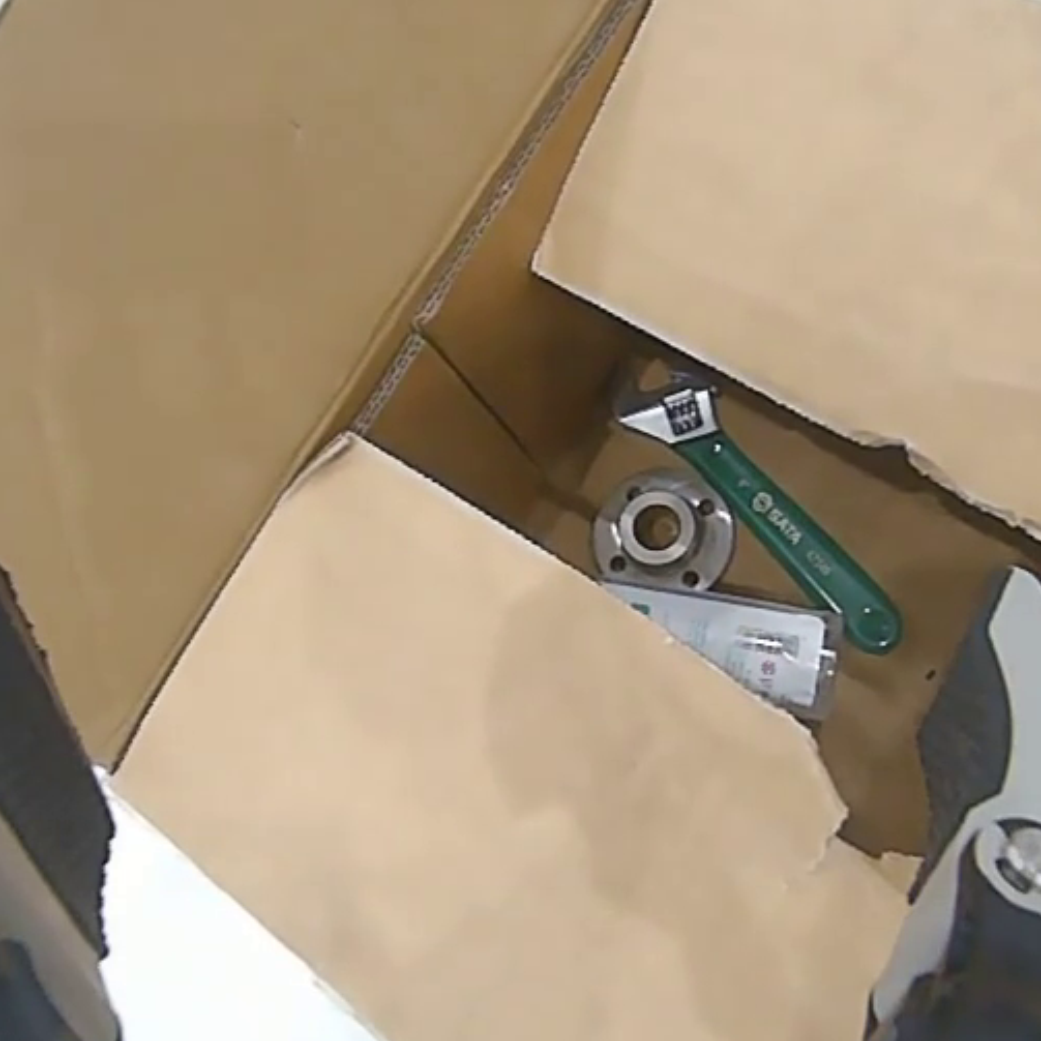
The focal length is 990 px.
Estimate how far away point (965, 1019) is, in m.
0.07
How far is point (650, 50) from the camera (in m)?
0.29
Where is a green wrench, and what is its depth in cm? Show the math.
Pixel: (675, 410)
Edge pixels: (636, 375), (901, 628)
Apparent size = √((901 - 636)² + (628 - 375)²) = 366 px
Real size ≈ 14.4 cm
Depth = focal length × real size / apparent size = 990 × 14.4 / 366 = 39.0 cm
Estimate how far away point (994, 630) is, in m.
0.11
